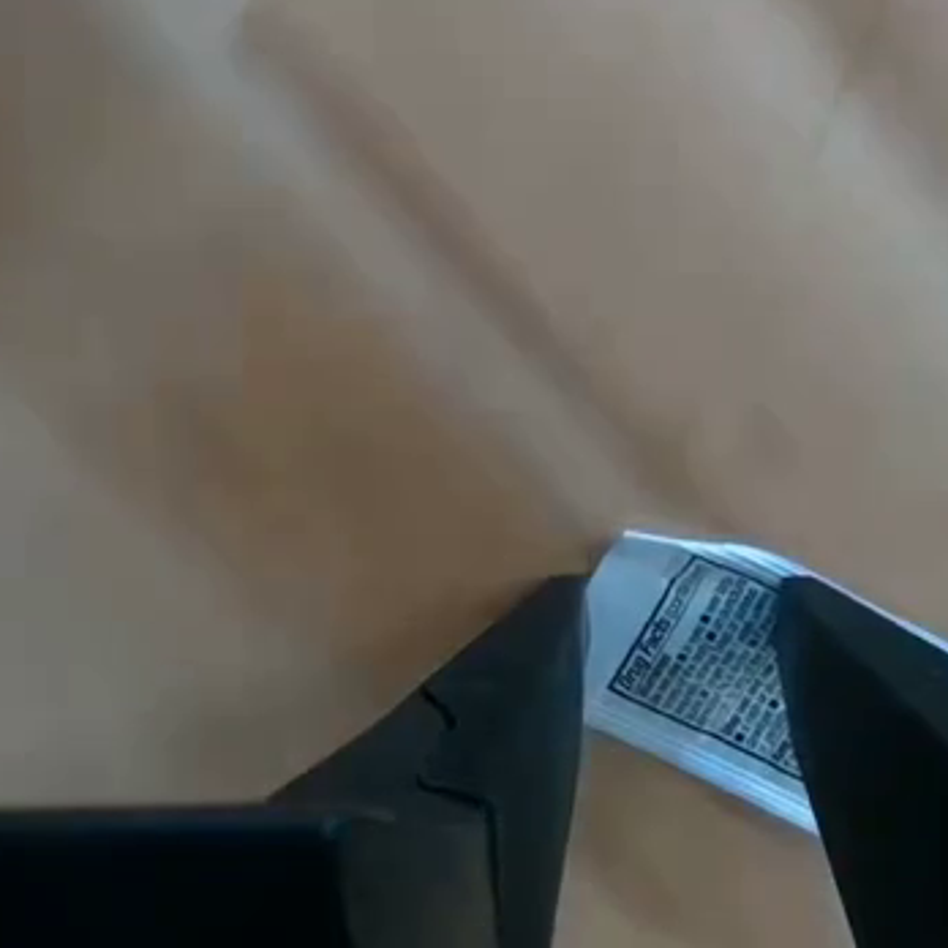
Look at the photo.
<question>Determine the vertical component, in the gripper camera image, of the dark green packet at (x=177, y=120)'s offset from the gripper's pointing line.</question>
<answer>The camera can't see the dark green packet from here.</answer>
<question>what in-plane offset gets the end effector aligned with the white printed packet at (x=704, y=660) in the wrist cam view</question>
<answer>Right by 0.0 inches / down by 0.2 inches</answer>
